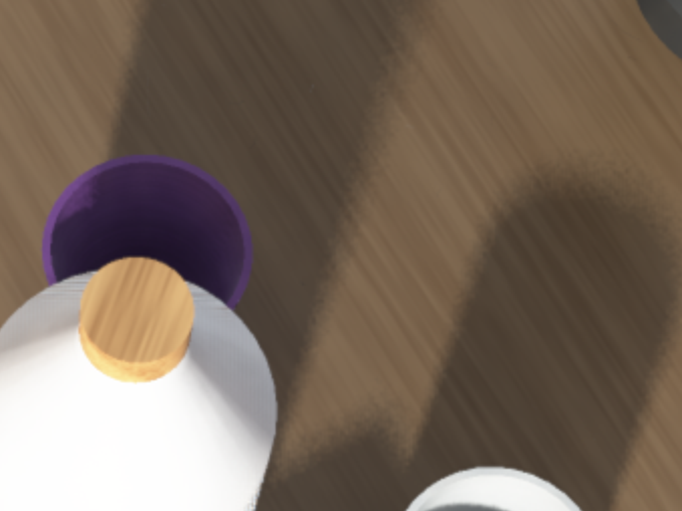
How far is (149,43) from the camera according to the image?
107.5 centimetres

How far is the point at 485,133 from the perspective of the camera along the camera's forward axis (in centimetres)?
107.6

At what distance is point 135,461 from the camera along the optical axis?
0.729 metres

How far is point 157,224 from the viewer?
39.13 inches

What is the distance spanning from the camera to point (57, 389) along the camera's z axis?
725 mm

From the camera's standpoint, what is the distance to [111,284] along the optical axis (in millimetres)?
698

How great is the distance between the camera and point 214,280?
0.993m

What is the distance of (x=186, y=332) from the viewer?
695 mm

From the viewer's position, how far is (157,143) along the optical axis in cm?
105.8
